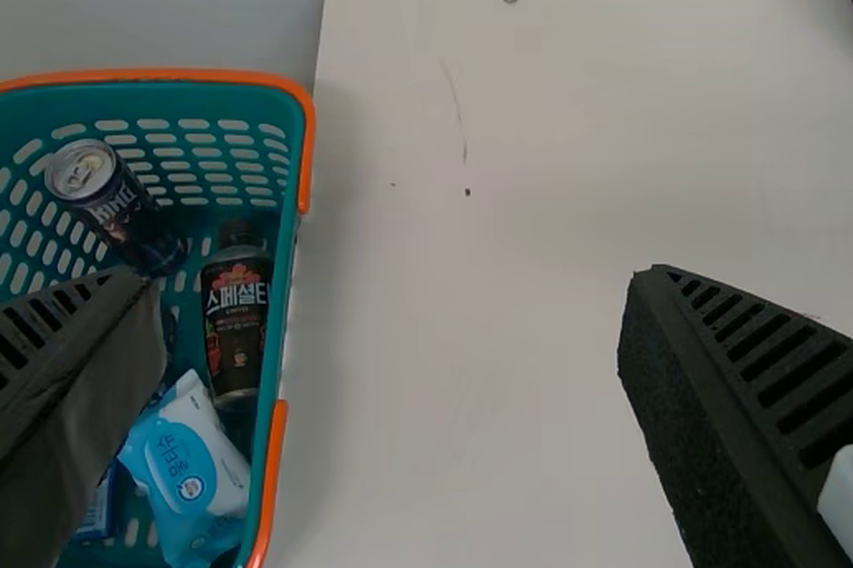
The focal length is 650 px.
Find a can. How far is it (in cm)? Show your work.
Location: (89, 179)
Opposite edges: (98, 228), (141, 185)
Apparent span = √((141 − 98)² + (228 − 185)²) = 61 px
Actual span ≈ 4.7 cm
Depth = focal length × actual span / apparent span = 650 × 4.7 / 61 = 50.1 cm
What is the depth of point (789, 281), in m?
0.468
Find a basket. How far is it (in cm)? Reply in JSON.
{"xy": [216, 139], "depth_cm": 54.4}
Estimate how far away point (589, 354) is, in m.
0.443
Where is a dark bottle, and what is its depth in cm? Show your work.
Location: (235, 278)
Opposite edges: (221, 410), (243, 219)
Apparent span = √((243 − 221)² + (410 − 219)²) = 192 px
Actual span ≈ 17.1 cm
Depth = focal length × actual span / apparent span = 650 × 17.1 / 192 = 57.9 cm
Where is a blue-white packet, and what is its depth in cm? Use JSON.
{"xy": [177, 453], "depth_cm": 49.0}
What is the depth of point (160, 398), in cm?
53.4
